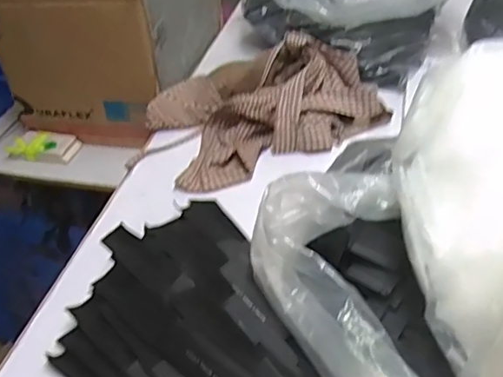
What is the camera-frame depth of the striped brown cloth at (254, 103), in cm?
83.2
